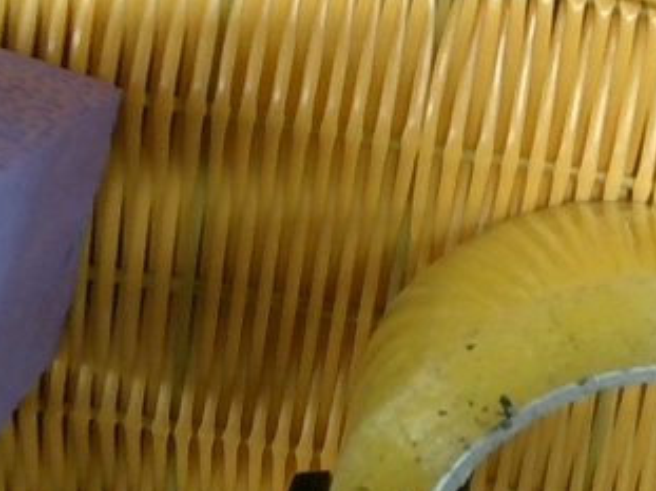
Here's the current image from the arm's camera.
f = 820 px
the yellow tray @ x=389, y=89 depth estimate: 15.5 centimetres
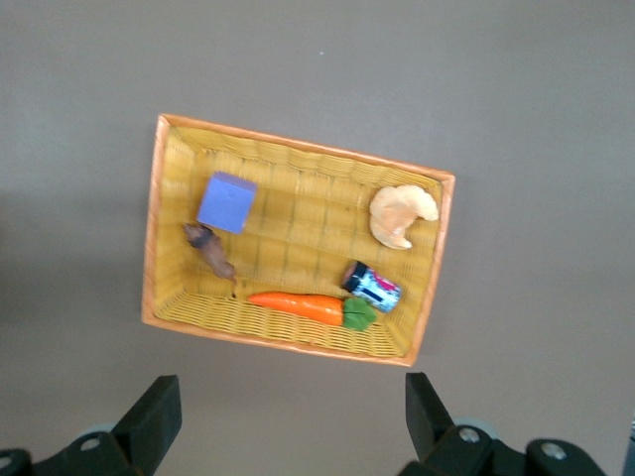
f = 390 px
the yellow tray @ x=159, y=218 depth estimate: 49.9 centimetres
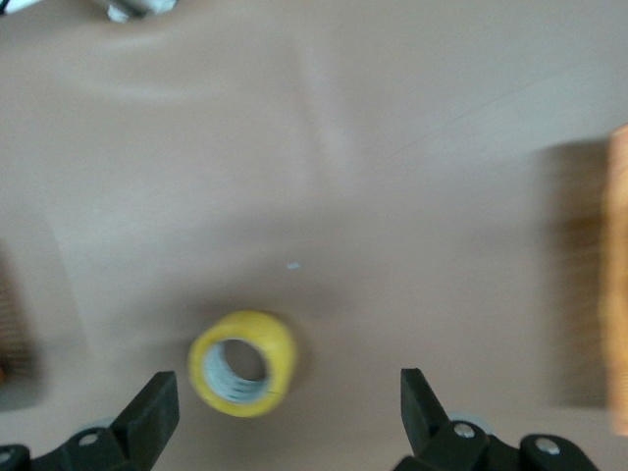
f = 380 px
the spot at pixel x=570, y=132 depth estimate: 37.4 centimetres
